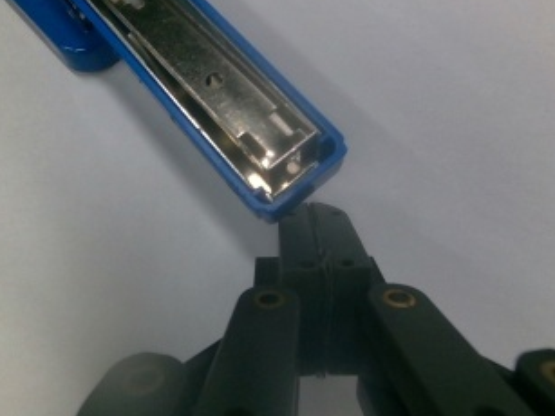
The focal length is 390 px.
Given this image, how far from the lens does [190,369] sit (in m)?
0.060

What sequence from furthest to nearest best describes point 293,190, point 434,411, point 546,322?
1. point 546,322
2. point 293,190
3. point 434,411

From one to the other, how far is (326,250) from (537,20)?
0.117 metres

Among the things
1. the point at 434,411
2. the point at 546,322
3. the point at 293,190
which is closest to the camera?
the point at 434,411

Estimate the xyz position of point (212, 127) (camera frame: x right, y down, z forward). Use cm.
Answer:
(-1.4, -1.8, 8.7)

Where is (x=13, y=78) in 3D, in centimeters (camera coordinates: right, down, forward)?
(-8.9, -4.4, 13.1)

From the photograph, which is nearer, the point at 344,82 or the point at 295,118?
the point at 295,118

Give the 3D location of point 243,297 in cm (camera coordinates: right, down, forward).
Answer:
(-0.6, 1.6, 7.1)

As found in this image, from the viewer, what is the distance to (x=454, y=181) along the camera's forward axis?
11.9 centimetres

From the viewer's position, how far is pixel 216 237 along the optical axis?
4.60 inches

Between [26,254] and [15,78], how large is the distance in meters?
0.061

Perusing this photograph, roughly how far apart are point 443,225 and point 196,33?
8.6 centimetres

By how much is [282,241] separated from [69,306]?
71mm

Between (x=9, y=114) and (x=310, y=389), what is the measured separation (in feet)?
0.415

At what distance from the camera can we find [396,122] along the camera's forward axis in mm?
124

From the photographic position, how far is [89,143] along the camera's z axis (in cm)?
12.5

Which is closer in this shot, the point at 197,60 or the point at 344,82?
the point at 197,60

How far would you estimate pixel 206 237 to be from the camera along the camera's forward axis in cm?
11.7

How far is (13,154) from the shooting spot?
0.409 feet

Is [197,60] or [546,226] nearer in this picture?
[197,60]

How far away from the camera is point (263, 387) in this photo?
50 millimetres

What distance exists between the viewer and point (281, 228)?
91mm

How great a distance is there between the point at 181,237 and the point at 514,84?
11.6 cm
